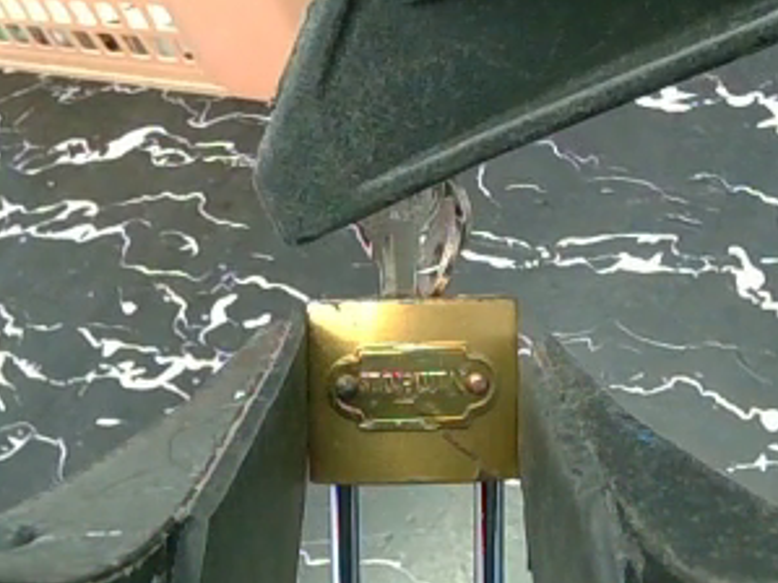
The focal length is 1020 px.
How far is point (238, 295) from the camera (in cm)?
42.3
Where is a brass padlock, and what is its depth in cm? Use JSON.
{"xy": [412, 378], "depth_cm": 13.9}
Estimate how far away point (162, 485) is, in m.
0.089
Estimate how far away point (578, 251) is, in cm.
38.1
